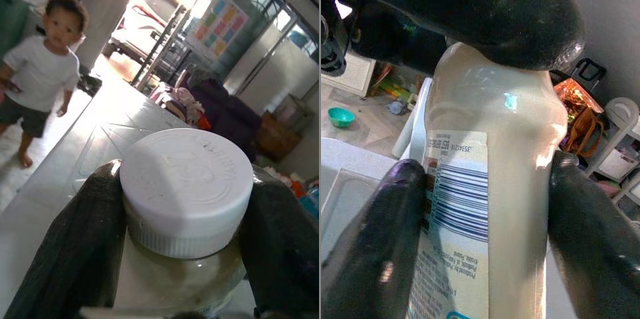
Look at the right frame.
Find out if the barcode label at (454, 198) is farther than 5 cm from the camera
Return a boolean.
True
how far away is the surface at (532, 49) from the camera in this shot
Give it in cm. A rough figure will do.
Roughly 7 cm
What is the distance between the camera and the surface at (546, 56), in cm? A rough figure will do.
Roughly 7 cm
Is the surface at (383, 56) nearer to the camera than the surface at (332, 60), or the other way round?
The surface at (332, 60)
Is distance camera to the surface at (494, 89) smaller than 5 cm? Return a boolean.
False
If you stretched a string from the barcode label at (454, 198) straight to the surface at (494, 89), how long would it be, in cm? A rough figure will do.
Roughly 3 cm
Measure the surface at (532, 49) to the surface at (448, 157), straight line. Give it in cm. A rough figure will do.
Roughly 4 cm
